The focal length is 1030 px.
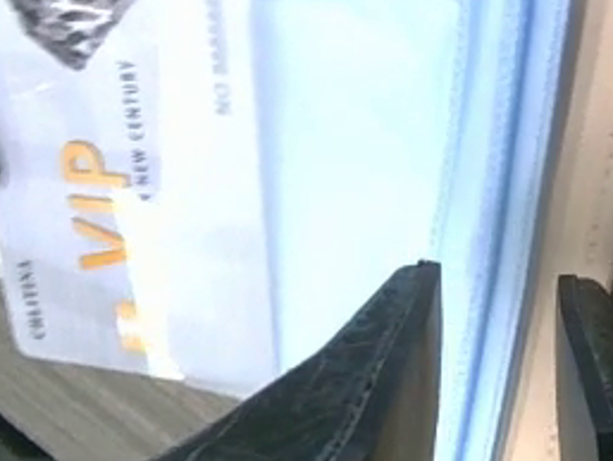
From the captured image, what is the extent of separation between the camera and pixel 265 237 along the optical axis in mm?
189

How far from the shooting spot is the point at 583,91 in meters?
0.15

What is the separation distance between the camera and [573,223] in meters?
0.15

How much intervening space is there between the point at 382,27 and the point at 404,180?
0.02m

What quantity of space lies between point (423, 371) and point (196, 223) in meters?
0.07

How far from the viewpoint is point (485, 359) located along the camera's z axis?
0.542 ft

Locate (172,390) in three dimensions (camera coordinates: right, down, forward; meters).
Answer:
(-0.028, 0.035, 0.238)

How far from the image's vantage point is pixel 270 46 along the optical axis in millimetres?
175

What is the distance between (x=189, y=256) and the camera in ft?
0.64

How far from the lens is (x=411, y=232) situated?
0.550 ft

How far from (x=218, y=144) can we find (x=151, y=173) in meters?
0.01

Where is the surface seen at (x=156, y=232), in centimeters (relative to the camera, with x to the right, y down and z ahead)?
(-2.6, 0.0, 19.6)

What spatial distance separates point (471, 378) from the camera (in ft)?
0.55

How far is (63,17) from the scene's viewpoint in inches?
7.09

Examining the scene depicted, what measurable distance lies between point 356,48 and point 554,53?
0.03 meters

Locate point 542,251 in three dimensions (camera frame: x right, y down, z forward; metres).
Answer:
(0.037, 0.003, 0.157)
